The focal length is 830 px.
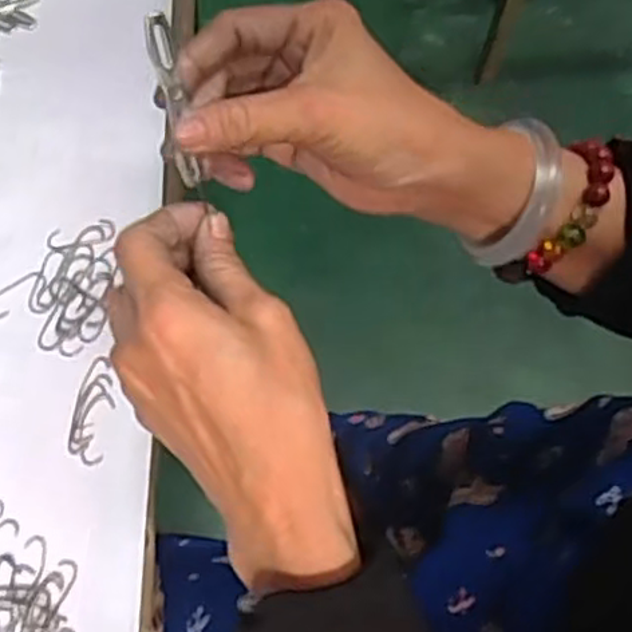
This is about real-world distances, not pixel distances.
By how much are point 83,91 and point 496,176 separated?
33.4cm

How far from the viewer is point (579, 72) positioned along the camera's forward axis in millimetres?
1616

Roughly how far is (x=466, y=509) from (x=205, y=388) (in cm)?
35.5

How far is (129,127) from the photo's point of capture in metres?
0.534

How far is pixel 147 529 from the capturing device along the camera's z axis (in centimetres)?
44.7

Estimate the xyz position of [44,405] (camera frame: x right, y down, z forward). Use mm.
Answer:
(-152, 50, 456)

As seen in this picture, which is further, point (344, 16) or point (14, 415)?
point (14, 415)

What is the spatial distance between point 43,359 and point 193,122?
0.720 feet

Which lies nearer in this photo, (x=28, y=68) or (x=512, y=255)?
(x=512, y=255)

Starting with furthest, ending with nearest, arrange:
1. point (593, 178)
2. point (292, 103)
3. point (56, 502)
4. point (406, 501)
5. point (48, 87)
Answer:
1. point (406, 501)
2. point (48, 87)
3. point (56, 502)
4. point (593, 178)
5. point (292, 103)

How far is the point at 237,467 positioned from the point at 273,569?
35mm

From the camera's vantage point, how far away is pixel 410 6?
64.43 inches

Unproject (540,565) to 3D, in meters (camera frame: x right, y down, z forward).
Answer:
(0.125, 0.140, 0.521)

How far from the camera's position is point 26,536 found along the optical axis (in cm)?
43.0

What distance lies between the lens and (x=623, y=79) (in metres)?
1.627

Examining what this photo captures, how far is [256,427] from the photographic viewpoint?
0.941 feet

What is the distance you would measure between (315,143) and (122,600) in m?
0.256

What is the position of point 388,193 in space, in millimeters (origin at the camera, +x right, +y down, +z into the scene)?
(29, -50, 340)

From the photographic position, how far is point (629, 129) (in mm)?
1628

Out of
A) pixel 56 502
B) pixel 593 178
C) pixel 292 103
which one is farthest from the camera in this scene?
pixel 56 502

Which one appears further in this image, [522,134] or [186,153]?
[522,134]

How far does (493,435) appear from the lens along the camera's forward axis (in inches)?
26.02

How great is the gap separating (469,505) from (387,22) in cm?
126.9
